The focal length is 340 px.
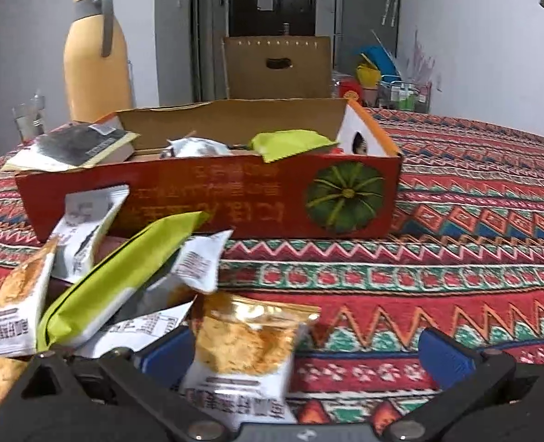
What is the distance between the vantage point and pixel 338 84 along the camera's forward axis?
1.908 metres

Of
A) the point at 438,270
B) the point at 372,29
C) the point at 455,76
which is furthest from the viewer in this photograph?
the point at 372,29

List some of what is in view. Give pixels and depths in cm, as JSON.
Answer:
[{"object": "oat-crisp packet", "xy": [245, 343], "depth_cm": 15.7}, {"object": "orange box", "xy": [215, 202], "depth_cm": 24.8}]

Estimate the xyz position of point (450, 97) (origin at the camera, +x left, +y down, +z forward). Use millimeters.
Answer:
(-899, -661, 1527)

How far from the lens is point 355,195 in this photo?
0.795 ft

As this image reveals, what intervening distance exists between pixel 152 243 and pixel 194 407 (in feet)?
0.523

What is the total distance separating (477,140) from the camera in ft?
1.727

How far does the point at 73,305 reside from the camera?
5.93 inches

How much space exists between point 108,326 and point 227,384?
0.228 ft

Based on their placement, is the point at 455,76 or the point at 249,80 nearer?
the point at 249,80

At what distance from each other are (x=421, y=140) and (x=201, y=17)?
375.3 centimetres

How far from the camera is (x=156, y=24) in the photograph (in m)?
2.388

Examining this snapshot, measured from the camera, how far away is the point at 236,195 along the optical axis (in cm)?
24.5

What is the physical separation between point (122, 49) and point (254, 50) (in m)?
0.651

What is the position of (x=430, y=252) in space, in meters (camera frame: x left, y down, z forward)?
(-0.122, 0.023, 0.245)

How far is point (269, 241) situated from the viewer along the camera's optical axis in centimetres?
26.5

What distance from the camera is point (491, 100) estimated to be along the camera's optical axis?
1.092m

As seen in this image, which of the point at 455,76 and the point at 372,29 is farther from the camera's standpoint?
the point at 372,29
